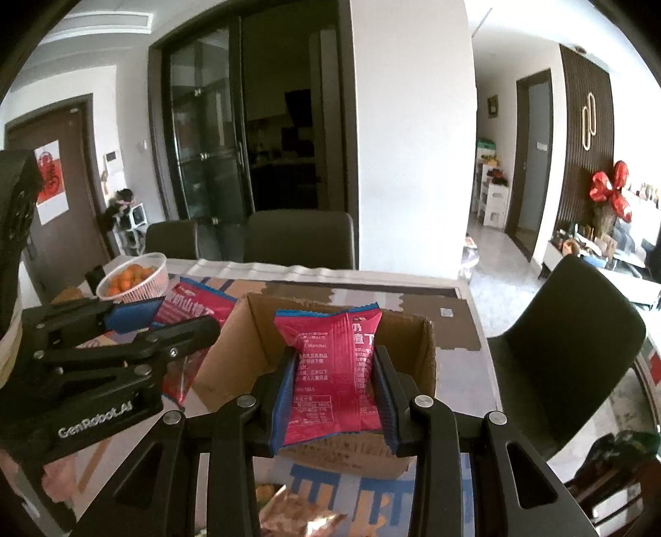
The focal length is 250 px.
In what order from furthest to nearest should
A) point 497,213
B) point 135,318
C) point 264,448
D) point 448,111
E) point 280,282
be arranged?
point 497,213
point 448,111
point 280,282
point 135,318
point 264,448

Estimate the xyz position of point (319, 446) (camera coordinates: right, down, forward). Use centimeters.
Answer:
(-1.4, 15.0, 20.1)

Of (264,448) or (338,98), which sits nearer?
(264,448)

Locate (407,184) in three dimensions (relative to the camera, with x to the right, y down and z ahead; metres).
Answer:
(0.373, -0.515, 1.199)

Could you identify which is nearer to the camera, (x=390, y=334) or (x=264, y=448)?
(x=264, y=448)

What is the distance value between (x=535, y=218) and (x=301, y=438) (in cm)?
339.8

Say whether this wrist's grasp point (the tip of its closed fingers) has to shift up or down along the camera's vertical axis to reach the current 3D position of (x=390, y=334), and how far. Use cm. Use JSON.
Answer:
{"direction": "down", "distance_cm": 2.3}

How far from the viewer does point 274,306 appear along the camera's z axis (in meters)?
0.32

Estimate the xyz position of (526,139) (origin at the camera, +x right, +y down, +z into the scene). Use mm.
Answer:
(2421, -1837, 2128)

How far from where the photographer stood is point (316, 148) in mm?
1451

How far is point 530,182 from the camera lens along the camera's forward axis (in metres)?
2.30

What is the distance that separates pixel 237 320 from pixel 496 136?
13.765 ft

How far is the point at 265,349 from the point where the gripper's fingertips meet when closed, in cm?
27.7

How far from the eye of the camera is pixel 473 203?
3.43 m

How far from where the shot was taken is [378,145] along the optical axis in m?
1.12

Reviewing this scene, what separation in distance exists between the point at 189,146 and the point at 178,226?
3.711ft

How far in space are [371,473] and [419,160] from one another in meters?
1.28

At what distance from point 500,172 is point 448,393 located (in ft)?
11.91

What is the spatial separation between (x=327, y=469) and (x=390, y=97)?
4.500ft

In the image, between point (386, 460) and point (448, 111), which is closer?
point (386, 460)

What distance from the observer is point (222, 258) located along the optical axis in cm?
196.4

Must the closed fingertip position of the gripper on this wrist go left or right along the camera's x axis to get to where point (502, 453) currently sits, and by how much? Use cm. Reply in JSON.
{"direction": "right", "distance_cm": 4.6}

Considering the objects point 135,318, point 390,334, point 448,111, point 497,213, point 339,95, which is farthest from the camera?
point 497,213

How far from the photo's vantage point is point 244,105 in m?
1.26

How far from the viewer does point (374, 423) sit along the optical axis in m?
0.10

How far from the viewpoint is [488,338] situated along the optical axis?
707mm

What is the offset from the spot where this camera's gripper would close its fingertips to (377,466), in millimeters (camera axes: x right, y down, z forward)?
(43, 148, 77)
